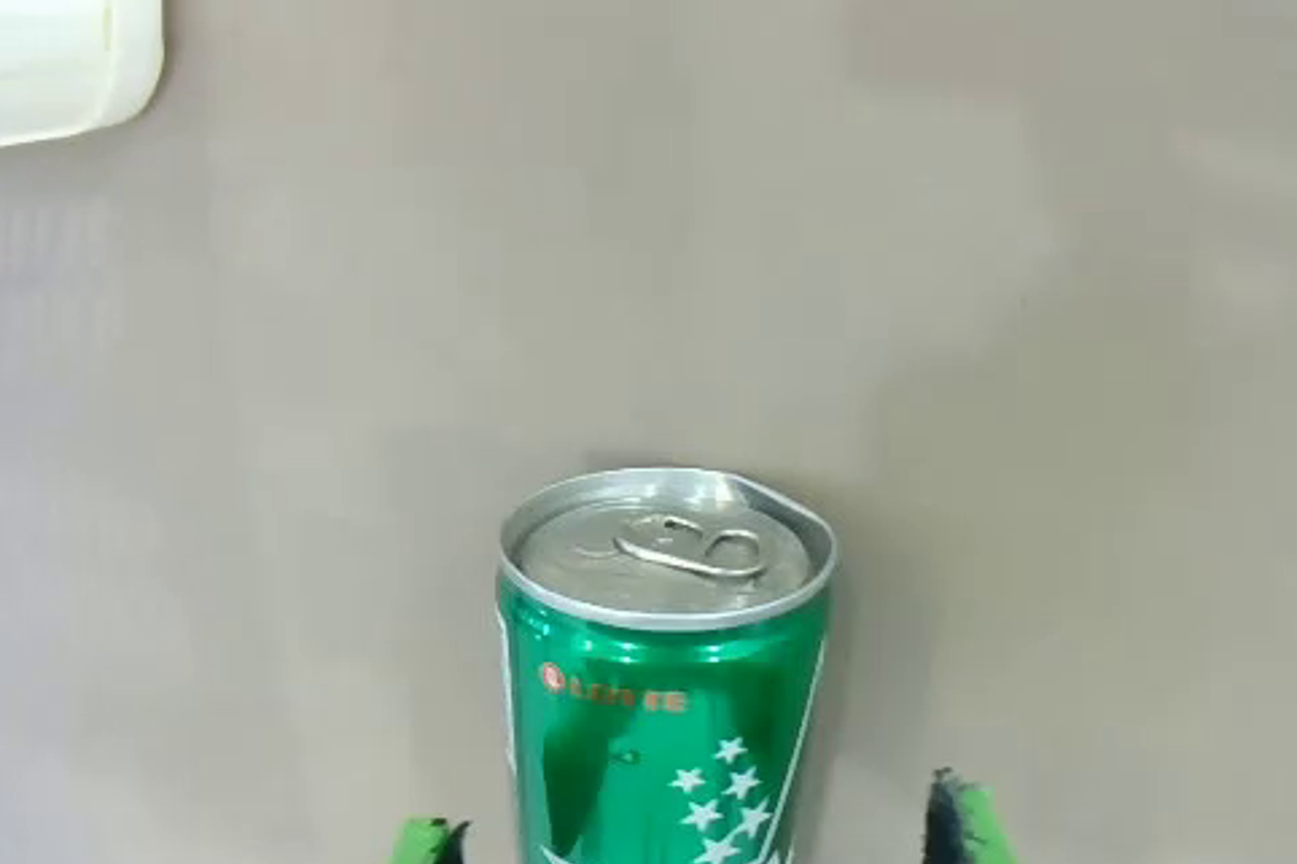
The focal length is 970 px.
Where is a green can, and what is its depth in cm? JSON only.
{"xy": [665, 593], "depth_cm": 14.2}
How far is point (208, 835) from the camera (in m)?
0.274
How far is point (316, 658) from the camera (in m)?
0.223
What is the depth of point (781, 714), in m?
0.149
